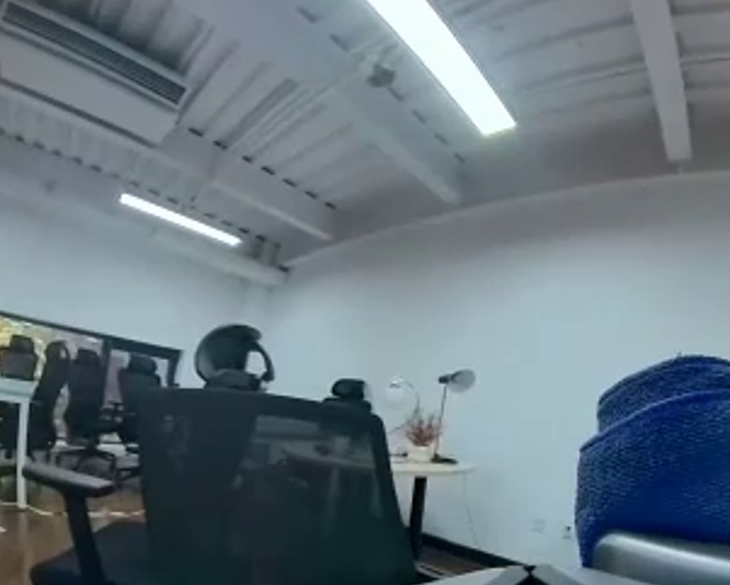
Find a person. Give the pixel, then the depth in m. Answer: No person in this image.
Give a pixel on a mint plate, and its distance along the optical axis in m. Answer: Mint plate not visible.
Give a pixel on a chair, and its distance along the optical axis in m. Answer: (265, 510), 0.5 m
